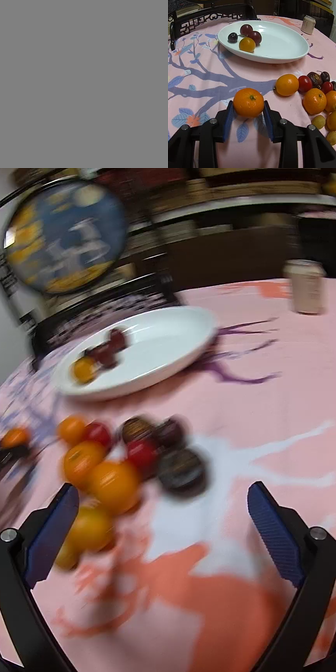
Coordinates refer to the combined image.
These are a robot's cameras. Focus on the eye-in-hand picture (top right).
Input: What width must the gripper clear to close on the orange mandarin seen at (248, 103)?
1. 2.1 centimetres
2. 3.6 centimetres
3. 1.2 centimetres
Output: 2
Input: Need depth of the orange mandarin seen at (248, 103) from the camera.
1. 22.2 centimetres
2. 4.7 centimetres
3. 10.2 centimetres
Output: 3
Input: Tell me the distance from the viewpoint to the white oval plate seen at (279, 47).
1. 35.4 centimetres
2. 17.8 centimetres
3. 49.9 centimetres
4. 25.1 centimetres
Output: 4
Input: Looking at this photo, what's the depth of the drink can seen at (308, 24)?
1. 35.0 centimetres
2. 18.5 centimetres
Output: 1
